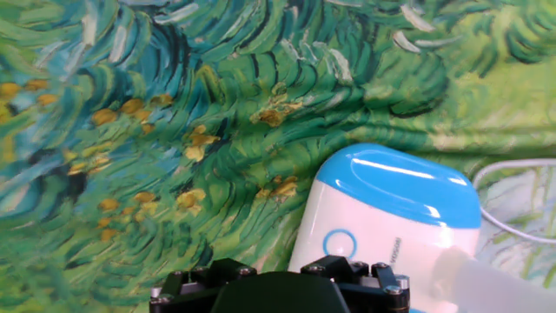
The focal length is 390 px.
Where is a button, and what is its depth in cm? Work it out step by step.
Location: (340, 243)
Endpoints: (324, 240), (356, 244)
Apparent span = sqrt((356 - 324)^2 + (244 - 240)^2) = 32 px
Actual span: about 2.5 cm
Distance = focal length * actual span / apparent span = 390 * 2.5 / 32 = 30.5 cm
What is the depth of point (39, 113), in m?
0.281
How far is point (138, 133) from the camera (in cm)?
29.4
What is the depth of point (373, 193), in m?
0.312
